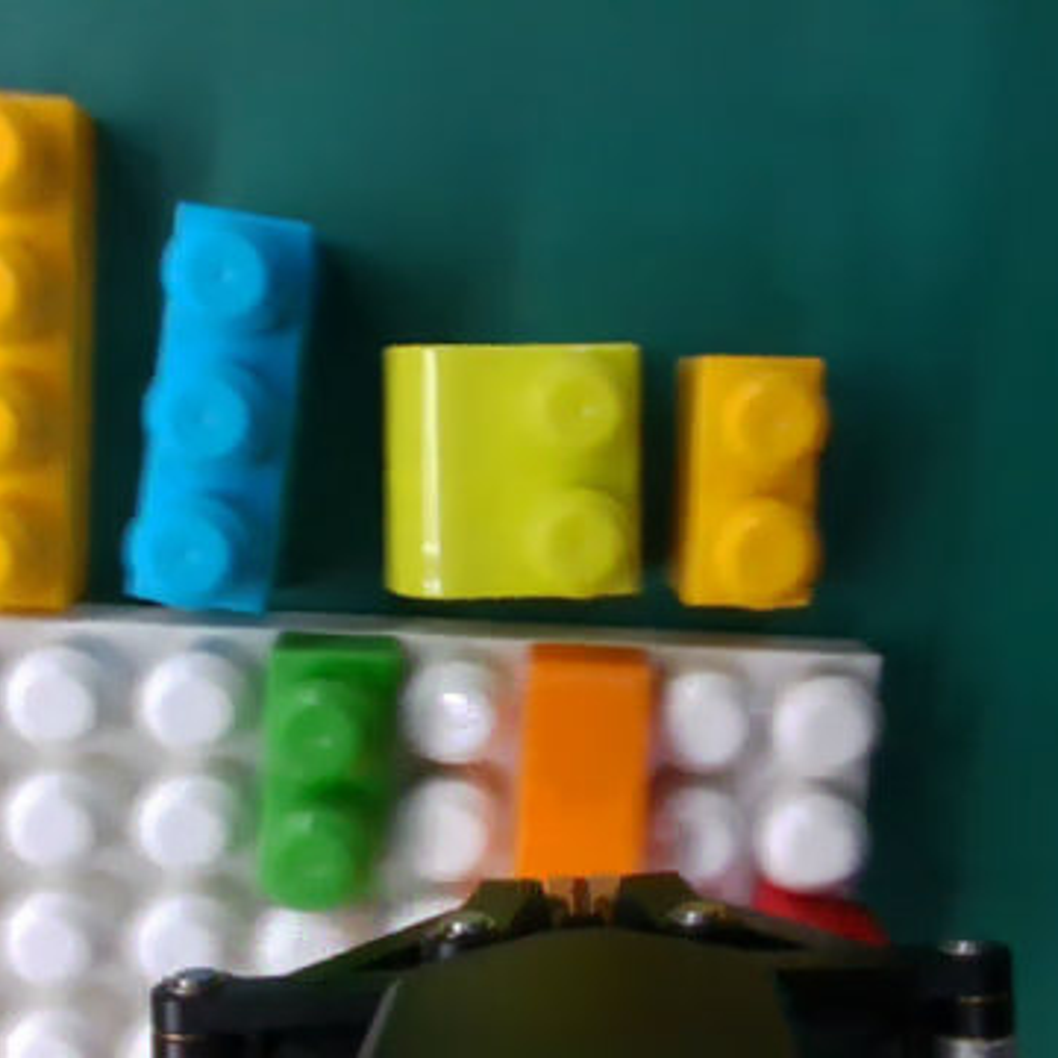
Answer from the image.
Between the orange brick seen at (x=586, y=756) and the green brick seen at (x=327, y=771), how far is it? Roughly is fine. Just about 63 millimeters.
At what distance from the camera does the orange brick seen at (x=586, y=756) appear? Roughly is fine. Approximately 329 millimeters.
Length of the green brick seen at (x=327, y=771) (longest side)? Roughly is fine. Around 66 millimeters, longest side.
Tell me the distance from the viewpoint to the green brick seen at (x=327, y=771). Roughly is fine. I'd estimate 315 millimeters.
